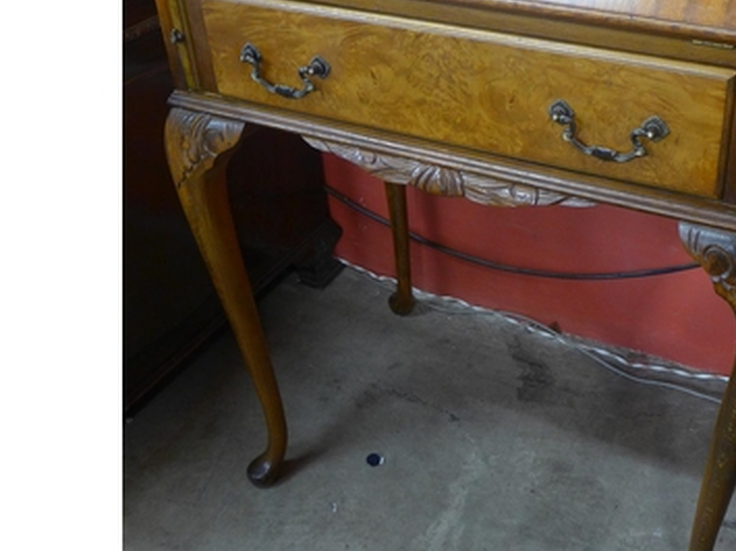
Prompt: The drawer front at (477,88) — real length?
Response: Roughly 0.58 meters at its longest.

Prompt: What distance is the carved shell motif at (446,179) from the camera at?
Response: 1.59 meters, roughly.

